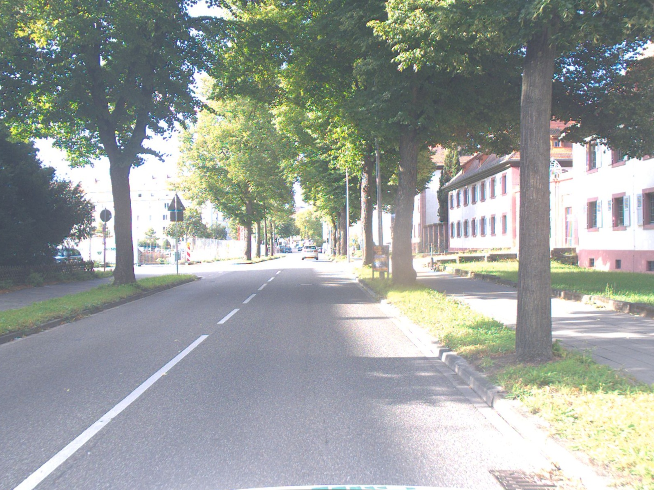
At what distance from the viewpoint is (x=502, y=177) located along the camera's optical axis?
2041 inches

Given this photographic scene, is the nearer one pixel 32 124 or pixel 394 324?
pixel 394 324

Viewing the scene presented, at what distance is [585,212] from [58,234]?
87.7 ft

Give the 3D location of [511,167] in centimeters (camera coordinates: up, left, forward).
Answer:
(553, -1383, 4926)

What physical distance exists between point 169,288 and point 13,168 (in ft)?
27.9

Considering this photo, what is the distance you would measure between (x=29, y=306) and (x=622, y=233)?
26.8 metres

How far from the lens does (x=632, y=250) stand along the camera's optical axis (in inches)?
1214

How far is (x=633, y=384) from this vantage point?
20.3ft

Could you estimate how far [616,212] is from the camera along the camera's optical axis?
32682mm

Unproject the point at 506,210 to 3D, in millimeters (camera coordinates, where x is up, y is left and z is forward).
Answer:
(2551, -13863, 50890)

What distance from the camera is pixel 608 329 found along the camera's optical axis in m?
10.4

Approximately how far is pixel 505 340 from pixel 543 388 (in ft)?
8.40

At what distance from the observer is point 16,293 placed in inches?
780

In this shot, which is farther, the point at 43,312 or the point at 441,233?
the point at 441,233

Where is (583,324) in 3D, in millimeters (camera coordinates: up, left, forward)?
(-1268, -4323, 11116)

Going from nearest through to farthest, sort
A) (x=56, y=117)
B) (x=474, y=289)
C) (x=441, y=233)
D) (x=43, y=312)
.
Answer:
(x=43, y=312), (x=474, y=289), (x=56, y=117), (x=441, y=233)

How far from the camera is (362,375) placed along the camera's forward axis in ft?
25.2

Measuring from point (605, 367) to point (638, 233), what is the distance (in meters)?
26.1

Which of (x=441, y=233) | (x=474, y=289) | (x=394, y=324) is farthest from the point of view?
(x=441, y=233)

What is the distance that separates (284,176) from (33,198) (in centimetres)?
4065

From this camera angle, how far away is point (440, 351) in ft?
30.1

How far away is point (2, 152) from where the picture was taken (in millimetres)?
25501

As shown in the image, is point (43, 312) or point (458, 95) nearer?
point (43, 312)
